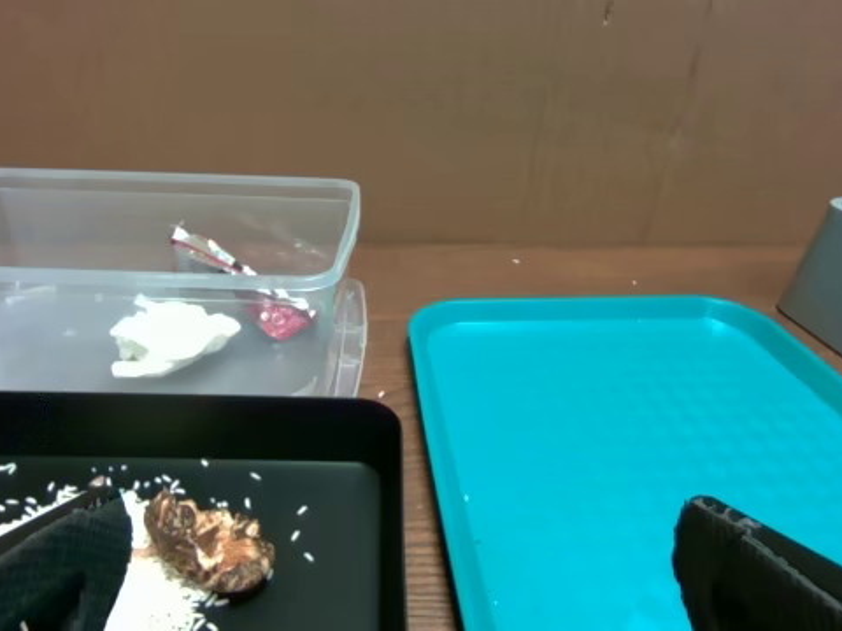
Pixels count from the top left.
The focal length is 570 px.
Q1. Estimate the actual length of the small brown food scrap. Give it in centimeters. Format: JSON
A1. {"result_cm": 5.9}

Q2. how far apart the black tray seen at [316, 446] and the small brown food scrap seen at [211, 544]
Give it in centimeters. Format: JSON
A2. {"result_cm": 8.7}

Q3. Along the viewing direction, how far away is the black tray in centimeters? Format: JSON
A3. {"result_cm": 32.5}

